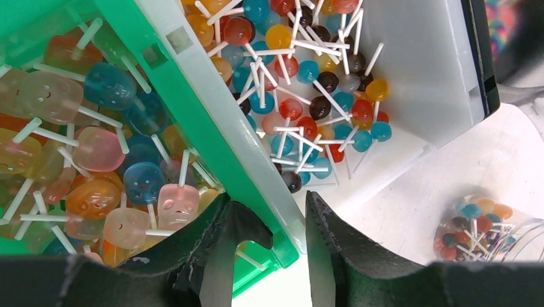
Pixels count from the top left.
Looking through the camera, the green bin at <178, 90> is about 11 centimetres away.
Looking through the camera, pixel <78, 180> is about 15 centimetres away.
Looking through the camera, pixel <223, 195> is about 13 centimetres away.
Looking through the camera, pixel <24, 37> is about 11 centimetres away.
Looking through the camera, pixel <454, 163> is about 28 centimetres away.
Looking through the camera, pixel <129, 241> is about 16 centimetres away.
